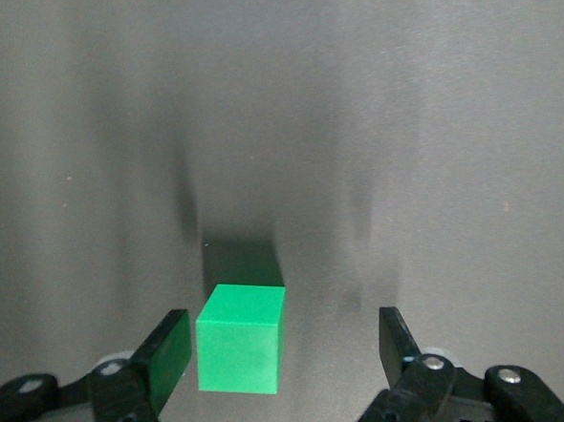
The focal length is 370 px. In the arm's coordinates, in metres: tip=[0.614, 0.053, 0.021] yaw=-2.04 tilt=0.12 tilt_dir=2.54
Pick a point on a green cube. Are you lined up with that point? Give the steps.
Green cube: pixel (239, 326)
Where the gripper would land: (285, 336)
Gap right in the image ≈ -0.016 m
Gap up in the image ≈ 0.014 m
Image right, in the arm's axes = (cos(yaw), sin(yaw)) = (cos(-2.04), sin(-2.04)) = (-0.452, -0.892)
Image up, in the arm's axes = (-sin(yaw), cos(yaw)) = (0.892, -0.452)
Move = gap right × image right + gap up × image up = -0.016 × (-0.452, -0.892) + 0.014 × (0.892, -0.452) = (0.020, 0.008) m
Target = tip + move = (0.614, 0.053) + (0.020, 0.008) = (0.634, 0.061) m
Length of the move = √(0.020² + 0.008²) = 0.022 m
Lined up (within 0.02 m)? 0.022 ≥ 0.02, so no
